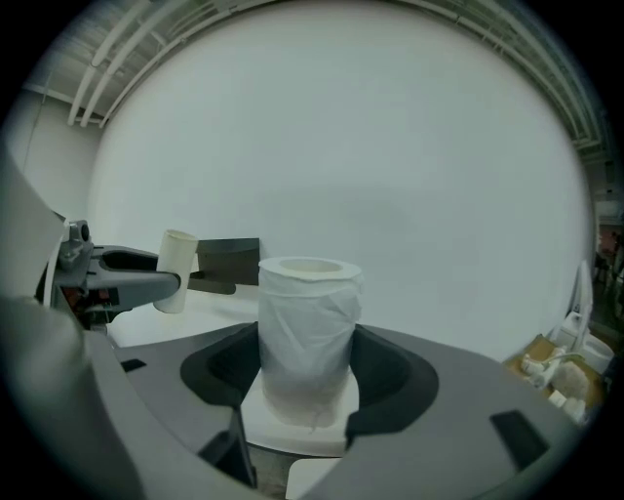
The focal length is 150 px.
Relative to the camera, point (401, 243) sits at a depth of 9.7 inches.
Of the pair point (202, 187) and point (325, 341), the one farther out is point (202, 187).
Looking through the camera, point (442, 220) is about 9.2 inches away.
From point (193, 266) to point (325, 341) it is 15.0 inches.
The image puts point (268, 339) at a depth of 3.0 inches.
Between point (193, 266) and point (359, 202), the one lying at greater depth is point (193, 266).
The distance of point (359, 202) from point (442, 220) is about 7.0 inches.
